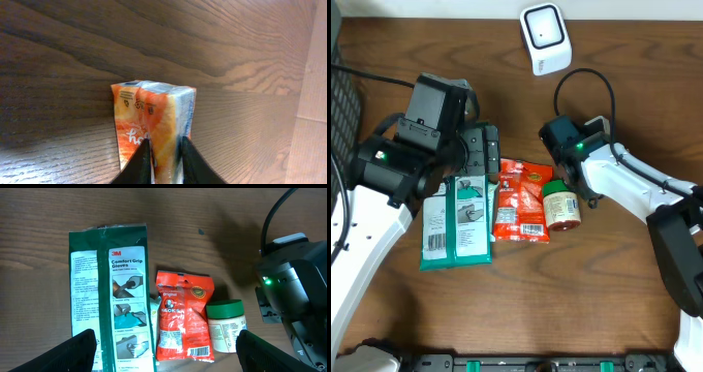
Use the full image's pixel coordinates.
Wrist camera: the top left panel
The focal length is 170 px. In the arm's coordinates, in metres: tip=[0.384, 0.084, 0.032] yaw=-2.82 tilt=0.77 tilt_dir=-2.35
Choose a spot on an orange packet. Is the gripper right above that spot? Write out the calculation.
Orange packet: pixel (152, 110)
Going straight down, the gripper lands at: (161, 152)
Error right in the picture ≈ -0.011 m
Error up in the picture ≈ 0.027 m
Picture right, in the arm's axes = (cos(yaw), sin(yaw)) = (cos(-2.82), sin(-2.82)) = (-0.949, -0.316)
Picture up, in the arm's axes = (-sin(yaw), cos(yaw)) = (0.316, -0.949)
Move = error right × picture right + error up × picture up = -0.011 × (-0.949, -0.316) + 0.027 × (0.316, -0.949) = (0.019, -0.022) m
Goal = tip + move = (0.384, 0.084) + (0.019, -0.022) = (0.403, 0.062) m
Distance to move = √(0.019² + (-0.022)²) = 0.029 m
Lined up (within 0.02 m)? 0.029 ≥ 0.02, so no
